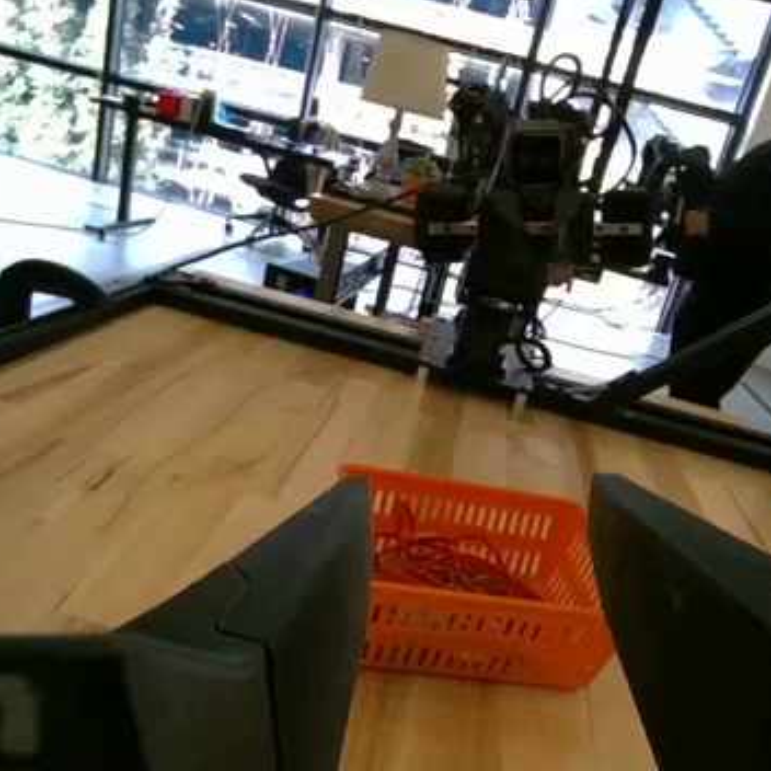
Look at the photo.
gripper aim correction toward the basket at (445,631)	Left by 0.0 centimetres, then down by 16.7 centimetres
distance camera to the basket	33.2 centimetres
